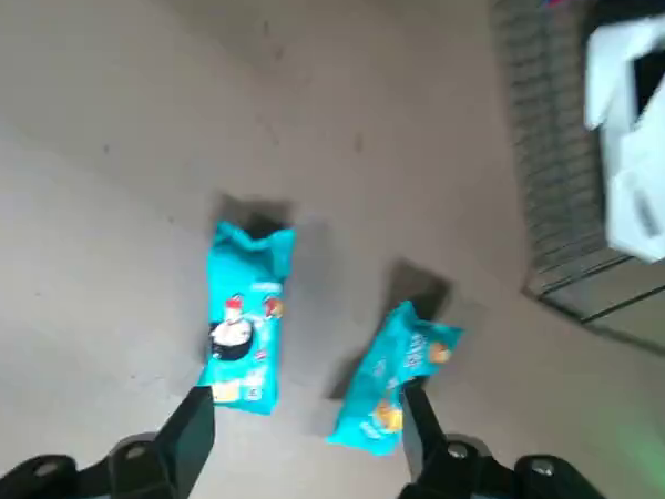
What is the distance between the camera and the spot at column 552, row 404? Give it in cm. 38cm.
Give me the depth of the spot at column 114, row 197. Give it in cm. I'd estimate 26cm.
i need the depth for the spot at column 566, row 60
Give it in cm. 29cm from the camera.
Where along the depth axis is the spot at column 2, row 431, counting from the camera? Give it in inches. About 11in from the camera.
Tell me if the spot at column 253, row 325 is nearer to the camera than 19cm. Nope.
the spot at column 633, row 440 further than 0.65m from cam Nope.
